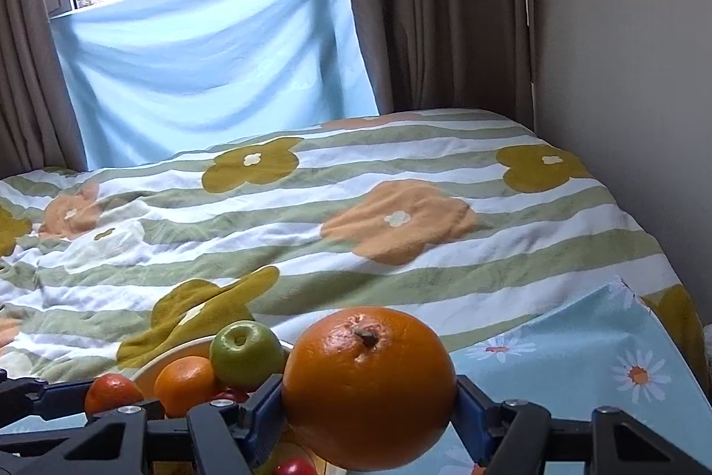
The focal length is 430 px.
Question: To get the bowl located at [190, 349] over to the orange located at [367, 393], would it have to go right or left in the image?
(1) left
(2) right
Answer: 2

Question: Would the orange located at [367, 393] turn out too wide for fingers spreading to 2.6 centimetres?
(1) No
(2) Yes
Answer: 2

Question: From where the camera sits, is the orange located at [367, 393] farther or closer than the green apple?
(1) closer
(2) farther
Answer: 1

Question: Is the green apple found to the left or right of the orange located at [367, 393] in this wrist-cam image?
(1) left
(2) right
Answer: 1

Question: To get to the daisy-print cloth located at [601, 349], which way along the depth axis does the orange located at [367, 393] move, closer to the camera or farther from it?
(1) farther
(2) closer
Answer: 1

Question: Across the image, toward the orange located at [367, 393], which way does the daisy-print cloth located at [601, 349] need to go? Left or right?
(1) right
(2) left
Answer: 2

